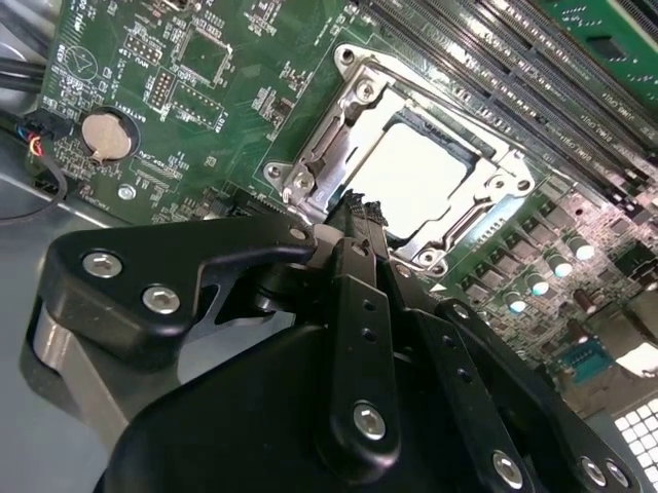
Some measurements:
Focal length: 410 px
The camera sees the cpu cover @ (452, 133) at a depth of 16.0 centimetres.
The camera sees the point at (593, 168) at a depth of 17.1 centimetres.
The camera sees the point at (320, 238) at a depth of 12.6 centimetres.
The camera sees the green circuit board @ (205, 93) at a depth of 16.1 centimetres.
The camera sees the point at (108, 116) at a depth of 16.1 centimetres.
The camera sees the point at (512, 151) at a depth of 16.8 centimetres.
